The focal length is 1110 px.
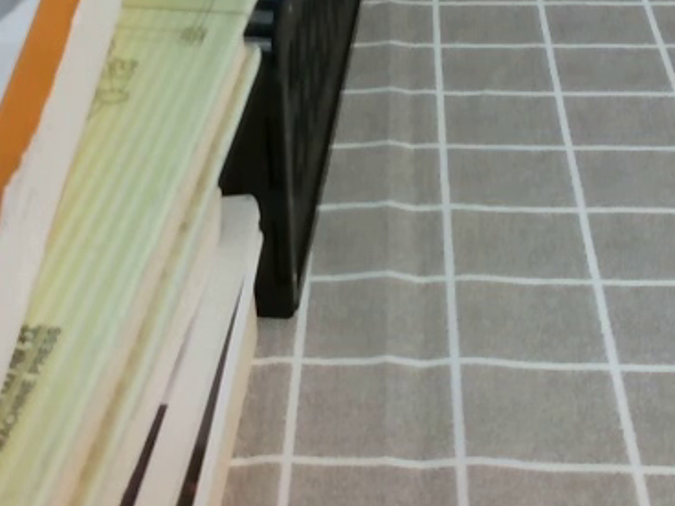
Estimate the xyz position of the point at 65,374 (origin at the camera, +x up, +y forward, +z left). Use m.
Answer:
(-0.019, 0.176, 0.043)

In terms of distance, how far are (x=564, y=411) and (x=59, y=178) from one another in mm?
186

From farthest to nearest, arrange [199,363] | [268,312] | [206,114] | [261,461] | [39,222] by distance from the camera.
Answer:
[268,312], [261,461], [199,363], [206,114], [39,222]

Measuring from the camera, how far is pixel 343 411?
33.6 cm

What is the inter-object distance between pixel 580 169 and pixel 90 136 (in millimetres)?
251

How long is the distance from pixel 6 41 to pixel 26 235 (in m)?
0.06

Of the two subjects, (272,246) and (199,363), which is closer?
(199,363)

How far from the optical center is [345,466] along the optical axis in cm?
31.9

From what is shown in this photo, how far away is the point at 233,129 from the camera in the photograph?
10.15 inches

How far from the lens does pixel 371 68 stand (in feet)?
1.60

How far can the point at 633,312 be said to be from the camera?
1.211 feet

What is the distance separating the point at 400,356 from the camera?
1.161ft

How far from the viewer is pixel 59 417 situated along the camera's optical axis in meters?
0.17

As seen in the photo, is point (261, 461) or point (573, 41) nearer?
point (261, 461)

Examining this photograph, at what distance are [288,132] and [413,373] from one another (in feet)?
0.28

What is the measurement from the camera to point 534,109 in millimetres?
464

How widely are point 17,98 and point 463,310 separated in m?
0.20

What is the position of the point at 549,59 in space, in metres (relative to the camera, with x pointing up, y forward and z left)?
(0.086, 0.493, -0.094)

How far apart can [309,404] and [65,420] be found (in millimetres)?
173

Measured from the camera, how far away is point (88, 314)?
18.7 cm

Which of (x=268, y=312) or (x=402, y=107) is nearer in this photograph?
(x=268, y=312)

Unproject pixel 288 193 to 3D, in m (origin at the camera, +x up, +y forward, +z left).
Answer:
(0.018, 0.342, 0.015)

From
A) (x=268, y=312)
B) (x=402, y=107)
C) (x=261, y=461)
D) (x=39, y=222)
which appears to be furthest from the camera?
(x=402, y=107)
